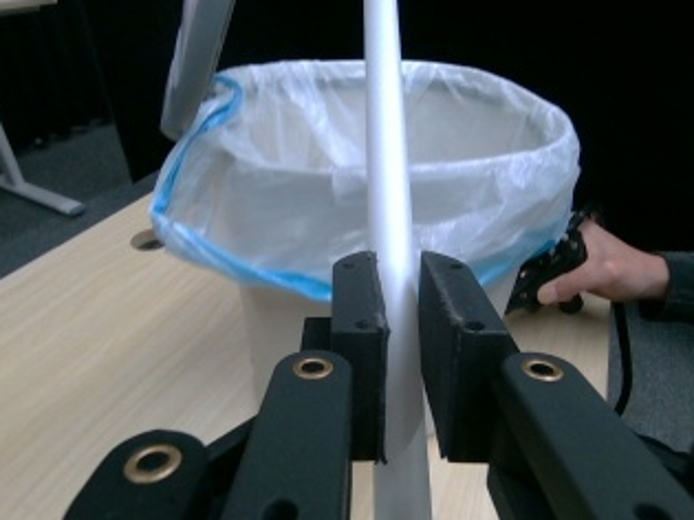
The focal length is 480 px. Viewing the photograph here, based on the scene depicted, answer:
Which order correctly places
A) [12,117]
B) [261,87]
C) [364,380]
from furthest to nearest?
[12,117]
[261,87]
[364,380]

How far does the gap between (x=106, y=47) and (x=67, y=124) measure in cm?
130.4

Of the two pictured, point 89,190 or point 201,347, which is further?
point 89,190

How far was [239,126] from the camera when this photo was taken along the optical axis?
0.852ft

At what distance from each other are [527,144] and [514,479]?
262 mm

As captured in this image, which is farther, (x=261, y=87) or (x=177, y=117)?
(x=261, y=87)

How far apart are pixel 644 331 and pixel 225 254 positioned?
160.8 centimetres

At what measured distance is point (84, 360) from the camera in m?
0.43

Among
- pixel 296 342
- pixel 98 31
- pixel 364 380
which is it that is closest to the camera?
pixel 364 380

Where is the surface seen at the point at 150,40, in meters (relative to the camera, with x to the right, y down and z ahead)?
(-0.561, -0.629, 1.363)

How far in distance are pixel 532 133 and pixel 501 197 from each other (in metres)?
0.09

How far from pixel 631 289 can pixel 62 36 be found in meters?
2.76

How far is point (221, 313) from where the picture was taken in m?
0.48

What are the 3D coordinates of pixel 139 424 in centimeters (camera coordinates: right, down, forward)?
(-16.4, 13.0, 37.7)

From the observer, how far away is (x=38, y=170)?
2.17 m

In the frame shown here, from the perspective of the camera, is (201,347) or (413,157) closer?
(413,157)

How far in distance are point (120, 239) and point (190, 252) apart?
41.5 cm

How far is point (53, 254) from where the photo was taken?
1.810 feet

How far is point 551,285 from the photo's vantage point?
0.42m

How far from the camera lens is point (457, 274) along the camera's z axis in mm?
94

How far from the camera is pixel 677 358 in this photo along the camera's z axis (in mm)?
1383

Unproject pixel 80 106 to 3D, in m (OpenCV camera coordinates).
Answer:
(-1.415, -0.814, 2.530)

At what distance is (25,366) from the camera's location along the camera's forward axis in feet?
1.38
